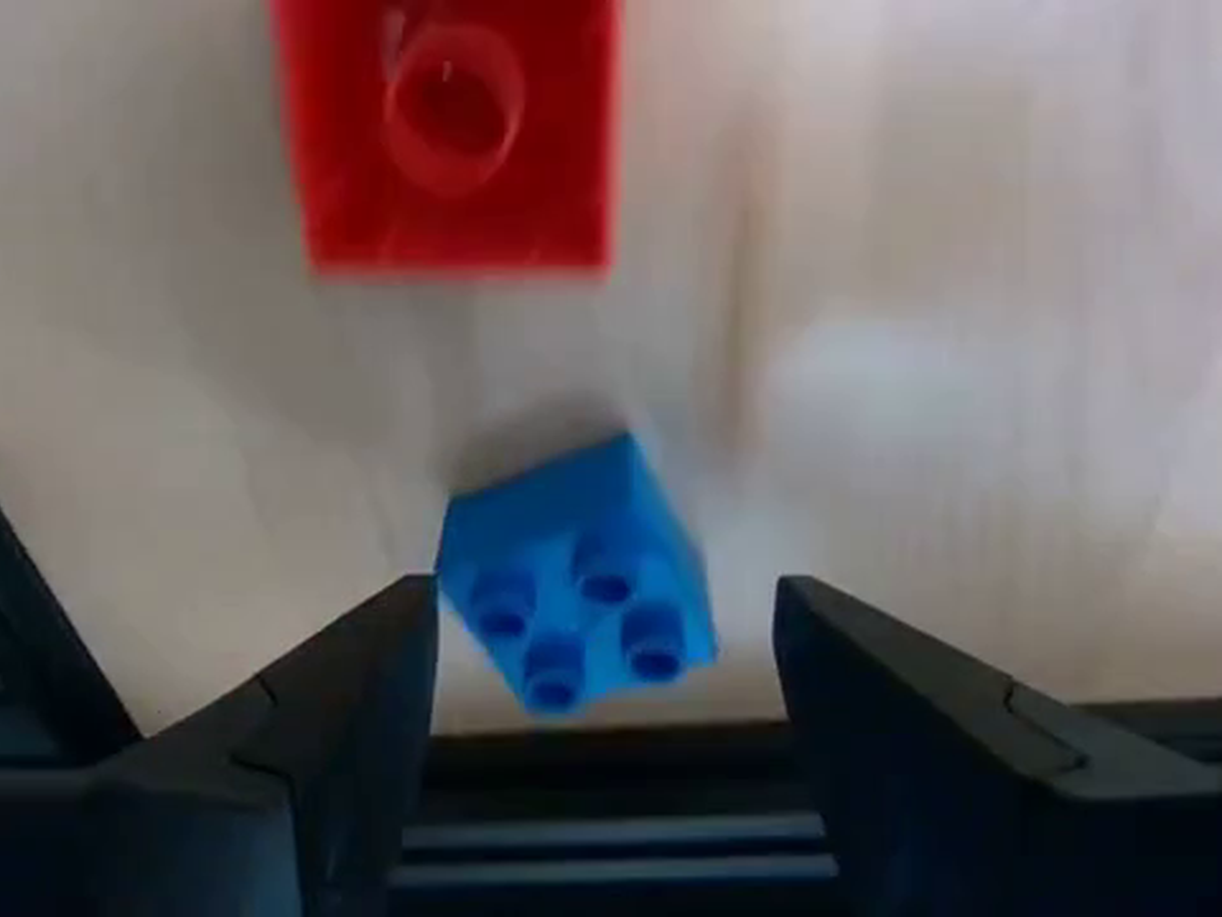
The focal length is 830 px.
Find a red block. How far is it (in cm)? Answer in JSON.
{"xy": [449, 90], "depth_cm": 7.6}
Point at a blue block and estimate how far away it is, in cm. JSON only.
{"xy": [566, 569], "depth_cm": 11.1}
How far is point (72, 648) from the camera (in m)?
0.15
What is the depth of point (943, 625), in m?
0.14
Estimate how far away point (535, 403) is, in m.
0.12
